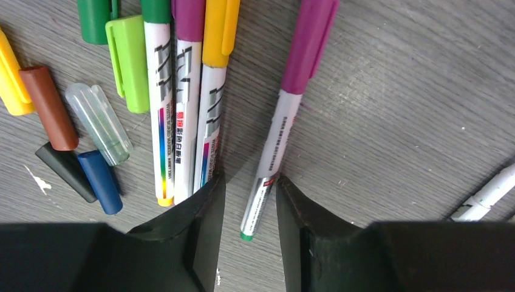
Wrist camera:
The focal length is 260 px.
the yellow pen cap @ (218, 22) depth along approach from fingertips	18mm
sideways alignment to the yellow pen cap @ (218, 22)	left: 10mm
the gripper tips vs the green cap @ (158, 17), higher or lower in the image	lower
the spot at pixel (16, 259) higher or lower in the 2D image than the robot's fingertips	lower
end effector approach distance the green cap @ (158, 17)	21mm
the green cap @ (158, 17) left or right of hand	left
